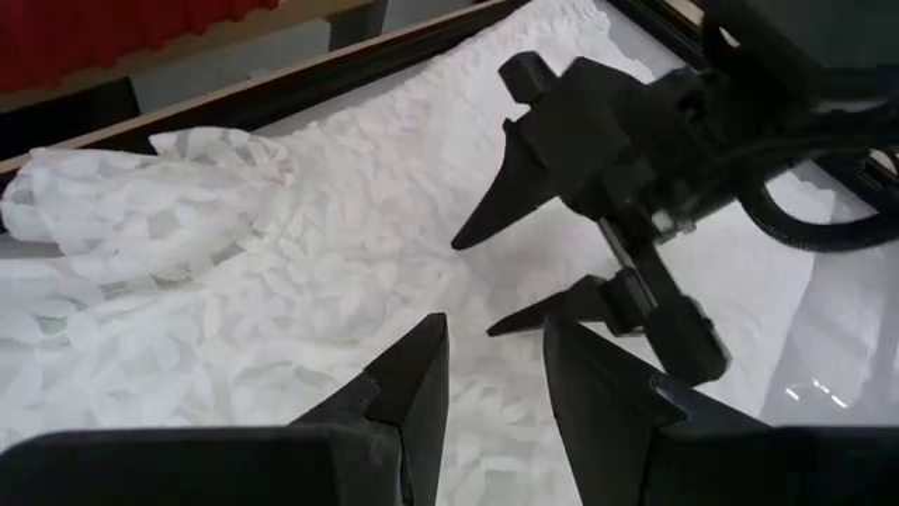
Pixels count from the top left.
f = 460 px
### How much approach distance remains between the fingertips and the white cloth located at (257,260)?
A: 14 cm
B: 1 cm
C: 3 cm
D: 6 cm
A

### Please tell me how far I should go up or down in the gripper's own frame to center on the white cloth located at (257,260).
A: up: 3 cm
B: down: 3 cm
B

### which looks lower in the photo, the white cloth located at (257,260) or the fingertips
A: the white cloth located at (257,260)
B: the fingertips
B

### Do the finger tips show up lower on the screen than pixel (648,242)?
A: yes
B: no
A

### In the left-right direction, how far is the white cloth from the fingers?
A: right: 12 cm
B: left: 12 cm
B

